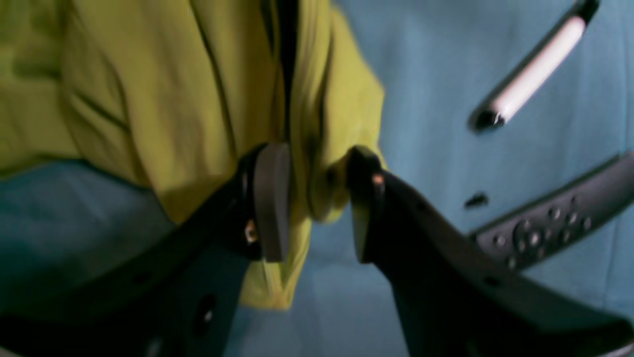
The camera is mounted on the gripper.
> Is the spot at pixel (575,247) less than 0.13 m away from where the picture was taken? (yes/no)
no
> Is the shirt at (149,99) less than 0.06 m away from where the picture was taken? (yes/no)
no
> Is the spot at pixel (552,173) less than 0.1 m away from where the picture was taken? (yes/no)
no
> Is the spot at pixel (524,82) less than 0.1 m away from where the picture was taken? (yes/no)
no
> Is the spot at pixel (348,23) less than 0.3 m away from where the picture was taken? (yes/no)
yes
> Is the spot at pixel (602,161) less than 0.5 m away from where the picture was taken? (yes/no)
yes
